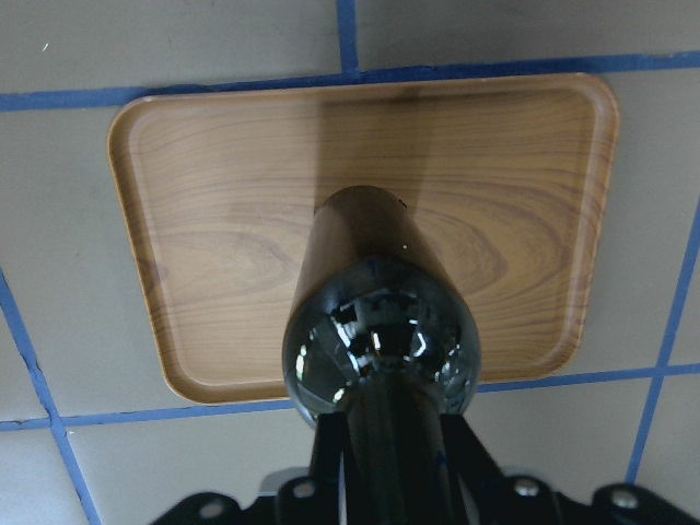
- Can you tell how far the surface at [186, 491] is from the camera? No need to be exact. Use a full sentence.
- Along the camera's viewing axis, the surface at [186, 491] is 44 cm out.
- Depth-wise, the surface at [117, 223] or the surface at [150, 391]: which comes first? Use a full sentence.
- Between the surface at [150, 391] and the surface at [117, 223], the nearer to the camera turns out to be the surface at [117, 223].
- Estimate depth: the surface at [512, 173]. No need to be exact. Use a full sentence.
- The surface at [512, 173] appears at a camera distance of 33 cm.
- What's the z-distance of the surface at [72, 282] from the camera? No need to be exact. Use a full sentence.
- The surface at [72, 282] has a depth from the camera of 35 cm.
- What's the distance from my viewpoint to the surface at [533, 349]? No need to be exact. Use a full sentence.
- The distance between the lens and the surface at [533, 349] is 39 cm.
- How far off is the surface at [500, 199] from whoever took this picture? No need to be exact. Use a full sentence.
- The picture puts the surface at [500, 199] at a depth of 34 cm.
